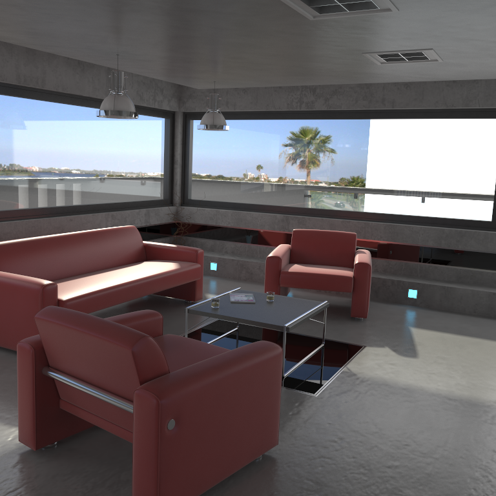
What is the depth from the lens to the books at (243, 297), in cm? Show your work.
Edges: (229, 297), (254, 298)
True size across the line of sight ~ 23.6 cm
Size in pixels = sqrt((254 - 229)**2 + (298 - 297)**2) = 25 px
Focal length ~ 570 px
Distance from the camera = focal length * true size / size in pixels = 570 * 23.6 / 25 = 538.1 cm
